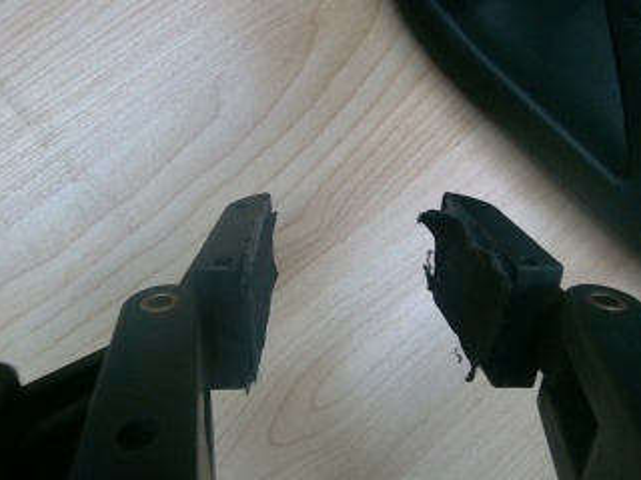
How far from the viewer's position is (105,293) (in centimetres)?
17.1

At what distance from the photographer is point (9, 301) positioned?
0.167 m

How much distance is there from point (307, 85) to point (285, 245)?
0.069m

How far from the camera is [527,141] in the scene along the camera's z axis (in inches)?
7.02

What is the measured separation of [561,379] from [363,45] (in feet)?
0.523

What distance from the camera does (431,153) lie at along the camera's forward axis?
0.616ft

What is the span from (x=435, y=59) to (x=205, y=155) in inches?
4.25

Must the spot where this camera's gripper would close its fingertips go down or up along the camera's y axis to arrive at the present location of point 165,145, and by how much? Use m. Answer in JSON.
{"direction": "up", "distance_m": 0.034}

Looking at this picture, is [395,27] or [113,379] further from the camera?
[395,27]

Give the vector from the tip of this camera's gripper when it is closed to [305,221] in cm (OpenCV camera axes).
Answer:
(-1.2, -0.3, 7.3)

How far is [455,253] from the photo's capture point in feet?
0.336

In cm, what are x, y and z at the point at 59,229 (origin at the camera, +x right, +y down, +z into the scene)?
(-10.2, -0.4, 17.1)

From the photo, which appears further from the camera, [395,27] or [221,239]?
[395,27]

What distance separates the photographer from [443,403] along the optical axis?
0.181 metres

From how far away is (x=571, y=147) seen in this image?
0.553ft

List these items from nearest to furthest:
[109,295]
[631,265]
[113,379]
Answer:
[113,379] < [109,295] < [631,265]

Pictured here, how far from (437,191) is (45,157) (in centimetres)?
16.0

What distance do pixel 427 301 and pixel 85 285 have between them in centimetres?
13.8

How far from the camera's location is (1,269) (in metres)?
0.168

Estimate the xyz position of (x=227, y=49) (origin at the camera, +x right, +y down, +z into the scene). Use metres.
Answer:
(-0.039, -0.080, 0.181)

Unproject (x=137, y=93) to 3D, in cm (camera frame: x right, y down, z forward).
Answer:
(-7.4, -6.0, 17.7)

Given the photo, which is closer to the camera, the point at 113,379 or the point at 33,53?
the point at 113,379

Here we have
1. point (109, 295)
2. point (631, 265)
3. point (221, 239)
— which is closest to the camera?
point (221, 239)

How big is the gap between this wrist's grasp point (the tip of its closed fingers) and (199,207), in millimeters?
89

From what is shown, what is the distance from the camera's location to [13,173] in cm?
17.0

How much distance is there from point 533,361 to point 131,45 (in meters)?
0.183

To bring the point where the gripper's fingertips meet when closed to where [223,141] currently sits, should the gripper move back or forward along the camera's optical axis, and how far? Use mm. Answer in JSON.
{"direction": "forward", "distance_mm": 71}
